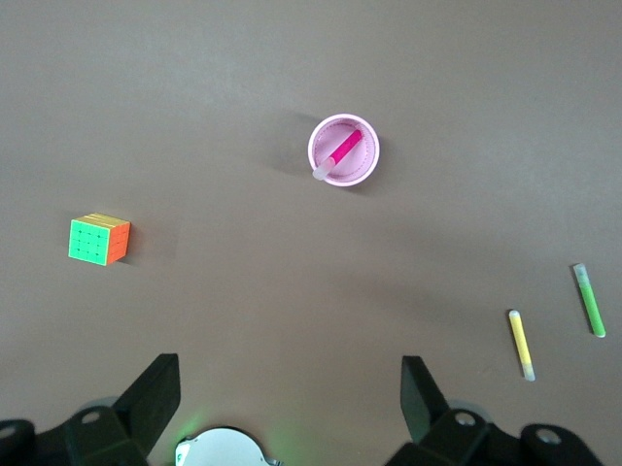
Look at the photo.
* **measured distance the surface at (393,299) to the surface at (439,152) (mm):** 244
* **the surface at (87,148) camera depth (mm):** 592
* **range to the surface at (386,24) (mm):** 530
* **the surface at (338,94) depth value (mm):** 555
